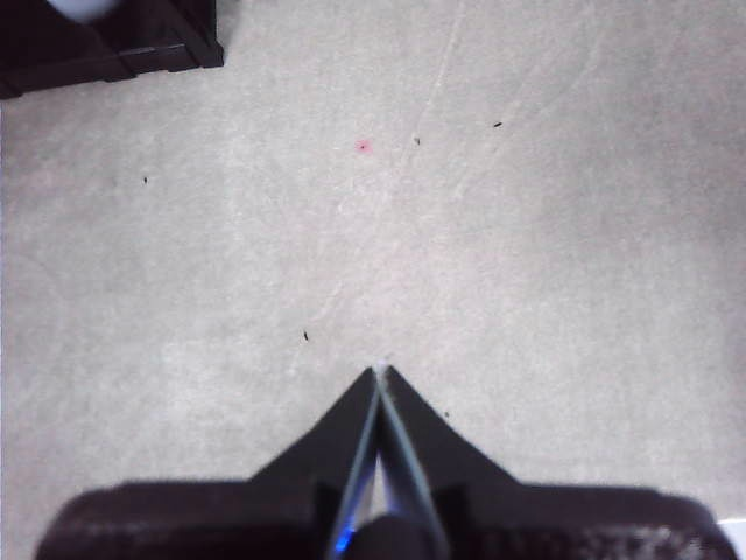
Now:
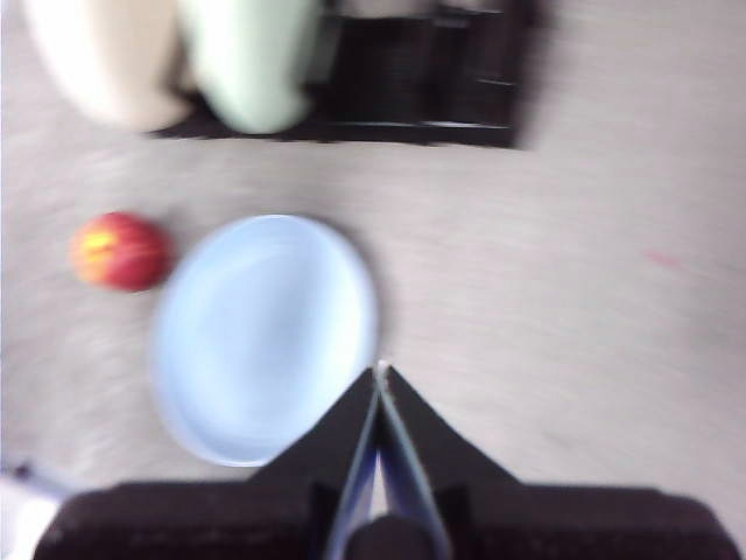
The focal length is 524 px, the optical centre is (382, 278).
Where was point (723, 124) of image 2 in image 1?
[394, 14]
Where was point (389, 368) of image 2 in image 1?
on the gripper
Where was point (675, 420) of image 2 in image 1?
[400, 283]
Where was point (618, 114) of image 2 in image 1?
[307, 18]
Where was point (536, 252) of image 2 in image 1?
[261, 164]
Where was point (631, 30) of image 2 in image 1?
out of view
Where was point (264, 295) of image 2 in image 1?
out of view
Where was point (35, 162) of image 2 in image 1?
out of view
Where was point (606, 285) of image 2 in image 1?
[327, 181]
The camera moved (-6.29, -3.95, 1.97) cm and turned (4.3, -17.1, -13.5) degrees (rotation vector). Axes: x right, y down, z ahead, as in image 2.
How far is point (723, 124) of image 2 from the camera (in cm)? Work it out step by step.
In image 1: (394, 14)
Lens distortion: small
Without the rotation = (394, 14) rotated by (-4.3, 17.1, 13.5) degrees = (613, 74)
Shift in x = 613 - 723 = -110 px
Pixels from centre = 613 - 382 = 231 px
Depth = (focal length * move right - pixels from centre * move ahead) / shift = (524 * (-6.29) - 231 * 1.97) / (-110) = (-3295.96 - 455.07) / (-110) = -3751.03 / (-110) = 34.1 cm
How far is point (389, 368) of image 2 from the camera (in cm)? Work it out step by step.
In image 1: it moves with the camera, so can't triangulate
Estimated depth: about 13.0 cm
